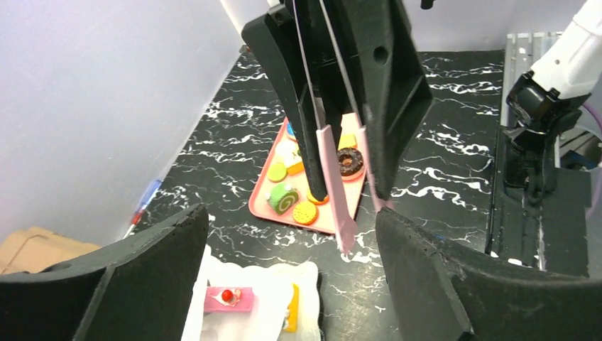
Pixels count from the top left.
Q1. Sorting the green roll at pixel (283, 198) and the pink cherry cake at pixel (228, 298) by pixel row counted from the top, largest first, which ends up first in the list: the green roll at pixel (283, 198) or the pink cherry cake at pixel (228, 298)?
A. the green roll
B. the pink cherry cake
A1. B.

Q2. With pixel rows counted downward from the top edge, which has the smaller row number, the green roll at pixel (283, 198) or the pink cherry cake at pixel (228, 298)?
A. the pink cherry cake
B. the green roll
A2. B.

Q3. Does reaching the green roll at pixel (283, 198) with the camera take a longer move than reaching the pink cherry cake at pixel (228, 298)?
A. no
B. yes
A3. B.

